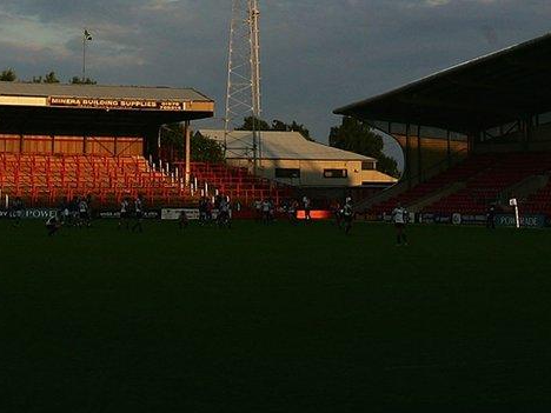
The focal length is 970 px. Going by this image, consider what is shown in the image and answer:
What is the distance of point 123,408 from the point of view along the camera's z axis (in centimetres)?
745

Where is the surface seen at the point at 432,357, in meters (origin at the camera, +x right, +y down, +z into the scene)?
(1.59, 1.53, 9.83)

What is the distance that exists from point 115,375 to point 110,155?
7129 cm

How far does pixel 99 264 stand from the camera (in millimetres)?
22866

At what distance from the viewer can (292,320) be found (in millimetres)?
12600

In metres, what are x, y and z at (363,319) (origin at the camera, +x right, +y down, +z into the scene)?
(1.15, 1.48, 12.75)

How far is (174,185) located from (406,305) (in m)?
58.8

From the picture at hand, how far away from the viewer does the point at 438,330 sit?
1175cm

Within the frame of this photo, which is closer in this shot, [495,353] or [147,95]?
[495,353]

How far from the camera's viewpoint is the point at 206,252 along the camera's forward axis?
28162 mm

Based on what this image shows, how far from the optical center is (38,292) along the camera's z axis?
16.0 metres

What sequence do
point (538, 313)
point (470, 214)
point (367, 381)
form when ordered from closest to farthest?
1. point (367, 381)
2. point (538, 313)
3. point (470, 214)

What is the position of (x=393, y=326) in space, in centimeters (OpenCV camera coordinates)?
(147, 149, 1206)

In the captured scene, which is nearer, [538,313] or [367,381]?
[367,381]

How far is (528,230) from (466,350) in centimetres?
4075

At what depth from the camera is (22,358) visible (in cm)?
965

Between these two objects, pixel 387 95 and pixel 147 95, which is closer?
pixel 387 95

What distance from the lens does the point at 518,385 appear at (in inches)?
330

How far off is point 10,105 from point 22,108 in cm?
214

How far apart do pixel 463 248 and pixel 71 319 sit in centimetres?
2000

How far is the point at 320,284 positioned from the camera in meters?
17.9

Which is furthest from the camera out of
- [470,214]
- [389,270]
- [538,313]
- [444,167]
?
[444,167]

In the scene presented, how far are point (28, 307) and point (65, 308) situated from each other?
537 mm
